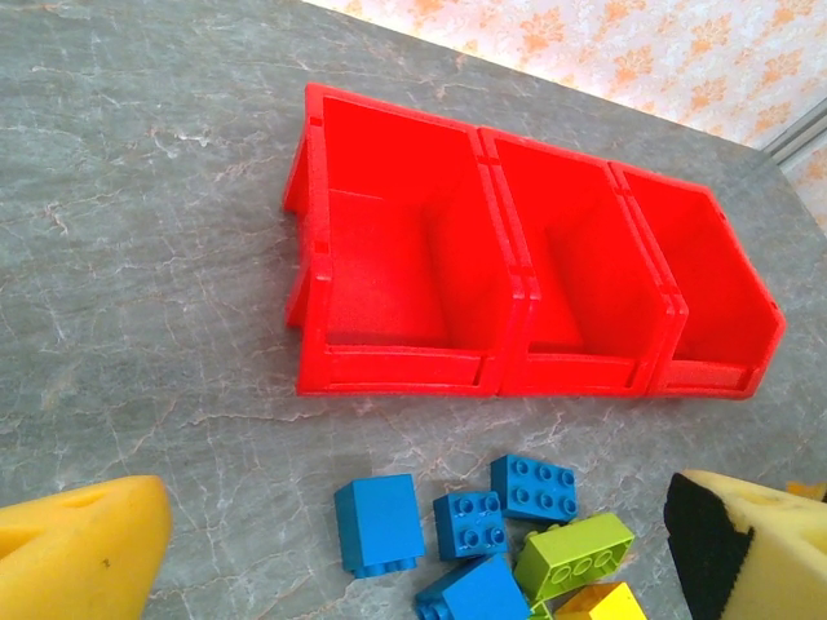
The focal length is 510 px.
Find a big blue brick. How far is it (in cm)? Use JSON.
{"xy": [377, 513], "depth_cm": 24.3}
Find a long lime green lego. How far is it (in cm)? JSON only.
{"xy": [564, 558], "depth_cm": 26.3}
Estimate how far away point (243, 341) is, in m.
0.29
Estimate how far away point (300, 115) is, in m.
0.40
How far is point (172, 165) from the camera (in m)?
0.33
